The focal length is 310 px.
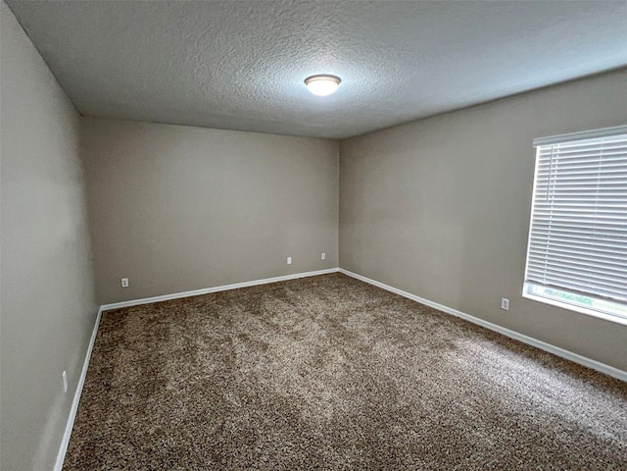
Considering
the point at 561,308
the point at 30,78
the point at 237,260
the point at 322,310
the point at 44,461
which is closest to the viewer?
the point at 44,461

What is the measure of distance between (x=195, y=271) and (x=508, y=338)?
4031mm

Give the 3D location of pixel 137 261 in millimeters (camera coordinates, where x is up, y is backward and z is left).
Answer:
(-348, -4129, 2358)

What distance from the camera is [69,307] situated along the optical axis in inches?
89.6

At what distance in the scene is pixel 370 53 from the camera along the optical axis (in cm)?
205

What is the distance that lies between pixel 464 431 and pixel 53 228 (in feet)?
9.80

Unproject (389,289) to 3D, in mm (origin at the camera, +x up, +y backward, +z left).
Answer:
(-826, -4680, -1154)

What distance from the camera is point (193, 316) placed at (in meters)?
3.77

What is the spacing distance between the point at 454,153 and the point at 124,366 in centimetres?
400

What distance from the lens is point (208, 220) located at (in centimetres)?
455

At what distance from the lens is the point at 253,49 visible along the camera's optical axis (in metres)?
2.00

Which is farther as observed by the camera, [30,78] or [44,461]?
[30,78]

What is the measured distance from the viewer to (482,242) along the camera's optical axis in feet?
11.1

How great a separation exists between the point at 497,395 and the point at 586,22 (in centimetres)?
243

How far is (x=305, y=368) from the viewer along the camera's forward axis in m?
2.65

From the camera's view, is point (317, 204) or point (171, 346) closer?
point (171, 346)

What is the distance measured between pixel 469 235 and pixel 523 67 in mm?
1747

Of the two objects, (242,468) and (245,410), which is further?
(245,410)

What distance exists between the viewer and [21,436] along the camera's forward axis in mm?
1260

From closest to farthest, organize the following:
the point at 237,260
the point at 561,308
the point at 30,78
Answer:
the point at 30,78 → the point at 561,308 → the point at 237,260

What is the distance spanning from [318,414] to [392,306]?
2214 millimetres

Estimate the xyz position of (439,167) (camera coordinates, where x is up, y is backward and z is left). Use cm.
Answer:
(84, -378, -155)

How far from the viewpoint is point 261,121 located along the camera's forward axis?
3.99 metres
